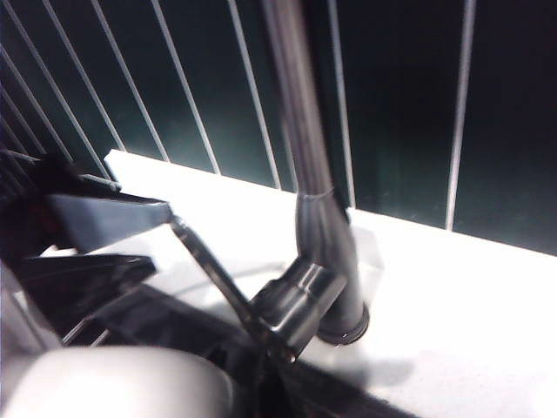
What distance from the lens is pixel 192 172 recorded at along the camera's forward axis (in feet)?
1.449

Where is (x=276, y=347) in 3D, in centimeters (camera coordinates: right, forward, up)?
(-0.4, 23.0, -8.1)

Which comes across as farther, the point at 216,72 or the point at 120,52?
the point at 120,52

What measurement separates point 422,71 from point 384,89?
0.088ft

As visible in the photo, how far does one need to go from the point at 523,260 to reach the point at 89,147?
52.2 cm

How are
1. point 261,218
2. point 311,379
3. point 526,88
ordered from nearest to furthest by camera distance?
point 526,88 < point 311,379 < point 261,218

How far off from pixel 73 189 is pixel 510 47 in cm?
24.6

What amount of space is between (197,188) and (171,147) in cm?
5.4

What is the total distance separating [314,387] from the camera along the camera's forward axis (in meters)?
0.284

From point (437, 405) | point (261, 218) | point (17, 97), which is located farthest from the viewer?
point (17, 97)

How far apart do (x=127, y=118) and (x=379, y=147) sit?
0.297 meters

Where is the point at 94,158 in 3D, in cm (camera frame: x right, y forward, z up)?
(-26.5, 55.7, 6.8)

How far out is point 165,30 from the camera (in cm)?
32.7

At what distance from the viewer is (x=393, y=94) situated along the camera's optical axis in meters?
0.255

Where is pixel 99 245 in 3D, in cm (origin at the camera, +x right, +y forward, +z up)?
(-11.0, 23.9, -2.2)

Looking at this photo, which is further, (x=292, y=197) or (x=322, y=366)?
(x=292, y=197)

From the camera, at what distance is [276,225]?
15.82 inches

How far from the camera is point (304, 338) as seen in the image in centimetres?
23.7

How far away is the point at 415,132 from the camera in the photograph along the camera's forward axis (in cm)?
26.4

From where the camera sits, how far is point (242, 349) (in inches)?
12.38

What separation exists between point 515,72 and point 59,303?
25.8cm

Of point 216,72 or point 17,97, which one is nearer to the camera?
point 216,72

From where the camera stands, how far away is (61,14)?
0.389 meters
